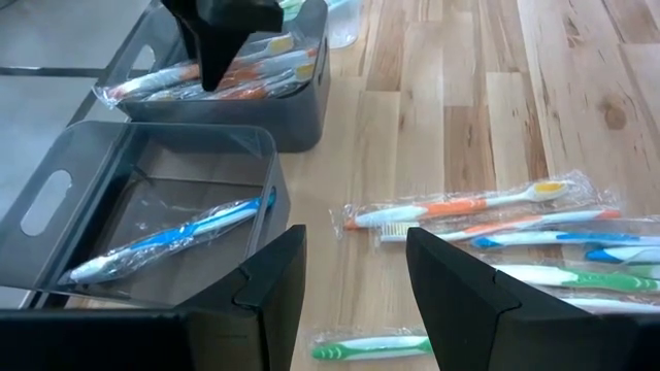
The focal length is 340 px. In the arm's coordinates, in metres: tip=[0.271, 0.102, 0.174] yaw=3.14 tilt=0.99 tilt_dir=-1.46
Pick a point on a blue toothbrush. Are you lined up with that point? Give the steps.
Blue toothbrush: at (166, 239)
Spot straight below the gripper: (386, 346)
Error right in the picture ~ -0.177 m
Error up in the picture ~ 0.085 m
Picture right, in the arm's axes = (cos(yaw), sin(yaw)) = (cos(3.14), sin(3.14)) = (-1.000, 0.002)
Picture up, in the arm's axes = (-sin(yaw), cos(yaw)) = (-0.002, -1.000)
Move = error right * picture right + error up * picture up = -0.177 * (-1.000, 0.002) + 0.085 * (-0.002, -1.000) = (0.177, -0.085) m
Target = tip + move = (0.271, 0.102) + (0.177, -0.085) = (0.448, 0.017) m
Length of the move = sqrt(0.177**2 + (-0.085)**2) = 0.196 m
Lined up (within 0.02 m)? 0.196 >= 0.02, so no
